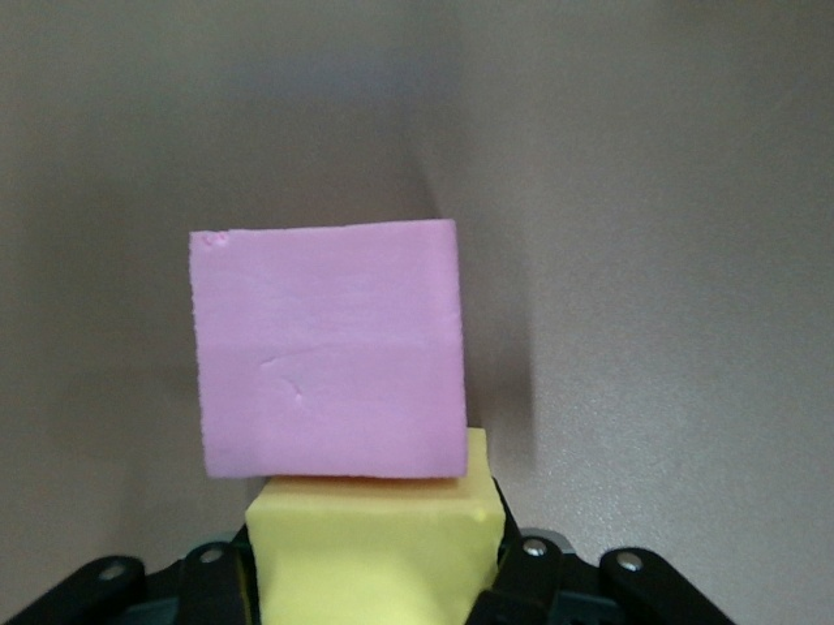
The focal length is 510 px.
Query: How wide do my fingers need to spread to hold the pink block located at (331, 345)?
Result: Roughly 64 mm.
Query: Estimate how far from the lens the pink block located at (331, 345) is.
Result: It's about 118 mm away.
